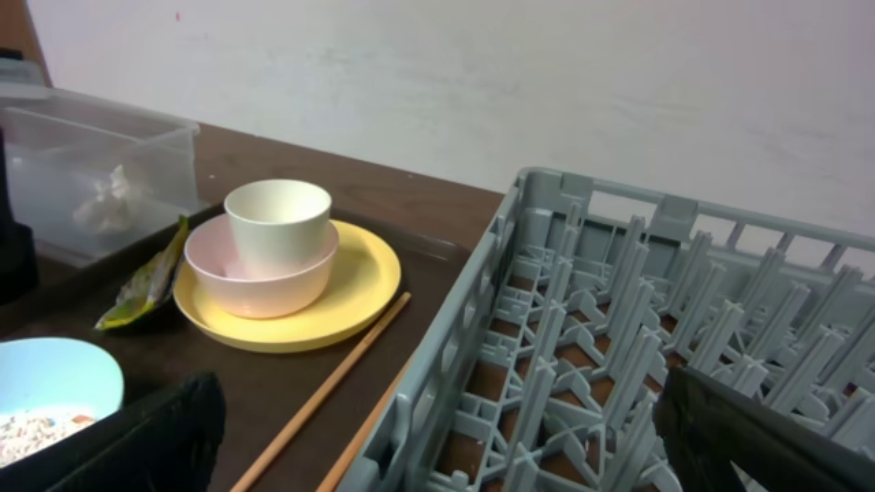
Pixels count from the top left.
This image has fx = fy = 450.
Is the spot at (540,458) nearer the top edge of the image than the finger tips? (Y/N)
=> N
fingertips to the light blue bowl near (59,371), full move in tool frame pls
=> 21.5 cm to the left, 9.9 cm down, 12.5 cm forward
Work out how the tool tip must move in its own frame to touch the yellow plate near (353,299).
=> 7.0 cm to the left, 12.8 cm down, 25.1 cm forward
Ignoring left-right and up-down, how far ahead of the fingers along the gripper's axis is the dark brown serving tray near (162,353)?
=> 17.7 cm
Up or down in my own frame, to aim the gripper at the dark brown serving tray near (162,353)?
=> down
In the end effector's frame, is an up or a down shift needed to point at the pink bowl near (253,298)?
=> down
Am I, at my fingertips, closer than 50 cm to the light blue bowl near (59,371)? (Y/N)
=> Y
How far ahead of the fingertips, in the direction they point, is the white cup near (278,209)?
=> 26.1 cm
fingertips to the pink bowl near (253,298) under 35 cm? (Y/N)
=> Y
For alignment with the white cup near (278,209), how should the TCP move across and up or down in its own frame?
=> 12.6 cm to the left, 5.1 cm down
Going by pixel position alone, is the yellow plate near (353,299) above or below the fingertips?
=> above
